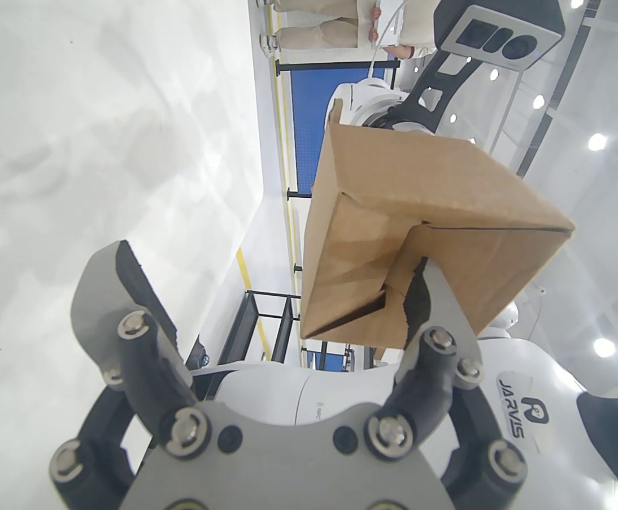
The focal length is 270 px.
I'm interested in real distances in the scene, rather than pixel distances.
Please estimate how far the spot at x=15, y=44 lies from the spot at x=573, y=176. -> Around 486.8 centimetres
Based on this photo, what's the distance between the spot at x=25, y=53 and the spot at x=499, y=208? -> Around 26.4 centimetres
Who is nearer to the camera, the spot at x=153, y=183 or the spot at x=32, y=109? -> The spot at x=32, y=109
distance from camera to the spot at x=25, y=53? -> Around 13.6 centimetres
